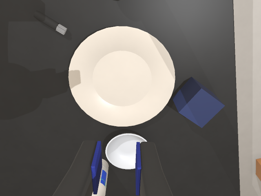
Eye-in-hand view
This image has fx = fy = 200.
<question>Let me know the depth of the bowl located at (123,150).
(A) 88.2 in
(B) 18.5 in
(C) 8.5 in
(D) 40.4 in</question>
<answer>(B) 18.5 in</answer>
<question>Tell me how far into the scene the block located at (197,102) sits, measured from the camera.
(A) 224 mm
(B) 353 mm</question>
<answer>(B) 353 mm</answer>
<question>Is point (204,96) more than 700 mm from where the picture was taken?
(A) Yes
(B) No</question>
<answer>(B) No</answer>
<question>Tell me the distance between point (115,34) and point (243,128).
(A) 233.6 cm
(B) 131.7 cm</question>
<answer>(B) 131.7 cm</answer>
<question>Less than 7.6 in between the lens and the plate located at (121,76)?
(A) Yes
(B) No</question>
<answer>(B) No</answer>
